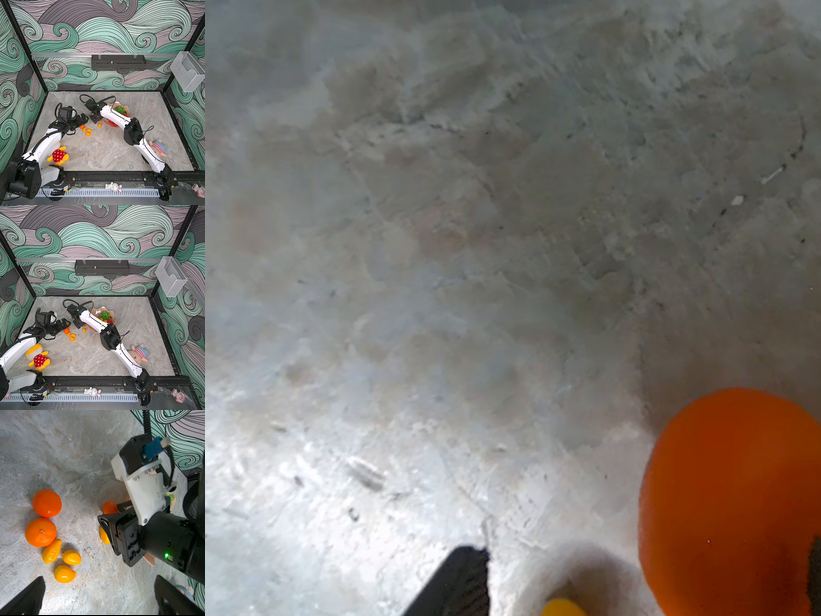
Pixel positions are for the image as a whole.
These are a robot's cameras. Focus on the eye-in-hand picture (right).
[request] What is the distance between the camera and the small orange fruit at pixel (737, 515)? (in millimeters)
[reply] 96mm
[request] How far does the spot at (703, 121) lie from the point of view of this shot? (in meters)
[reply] 0.110m
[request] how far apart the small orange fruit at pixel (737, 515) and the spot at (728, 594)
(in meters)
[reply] 0.011m
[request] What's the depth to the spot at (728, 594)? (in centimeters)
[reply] 9.7cm
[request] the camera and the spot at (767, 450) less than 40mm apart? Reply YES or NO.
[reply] NO
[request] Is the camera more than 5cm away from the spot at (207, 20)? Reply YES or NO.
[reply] YES
